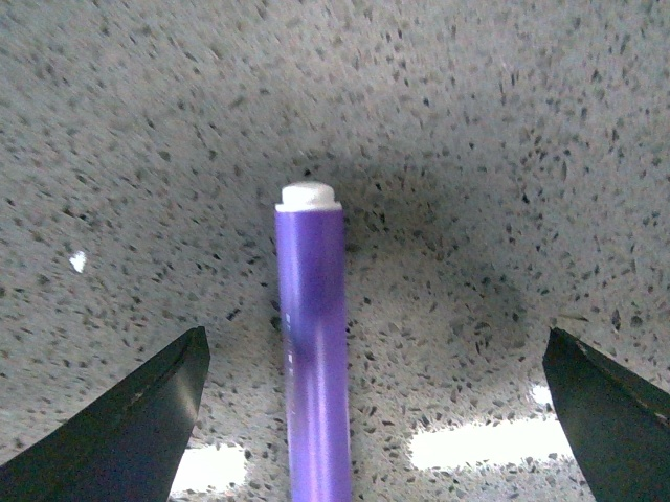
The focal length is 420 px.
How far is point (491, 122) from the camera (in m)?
0.103
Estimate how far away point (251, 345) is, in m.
0.107
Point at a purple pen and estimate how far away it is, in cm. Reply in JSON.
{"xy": [308, 214], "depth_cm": 9.0}
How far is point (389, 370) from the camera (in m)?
0.109
